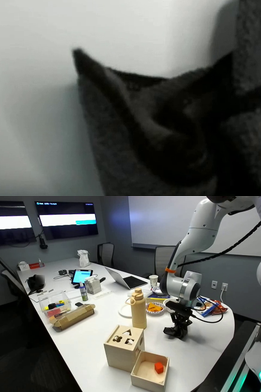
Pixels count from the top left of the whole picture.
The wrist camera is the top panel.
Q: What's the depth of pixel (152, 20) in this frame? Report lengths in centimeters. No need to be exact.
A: about 17cm
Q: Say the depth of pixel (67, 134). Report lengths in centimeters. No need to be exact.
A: about 17cm
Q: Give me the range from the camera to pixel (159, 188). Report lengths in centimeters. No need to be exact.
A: about 14cm
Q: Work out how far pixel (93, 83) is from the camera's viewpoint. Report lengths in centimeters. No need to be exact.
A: about 16cm
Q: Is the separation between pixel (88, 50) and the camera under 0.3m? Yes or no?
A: yes
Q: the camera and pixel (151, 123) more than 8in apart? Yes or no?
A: no
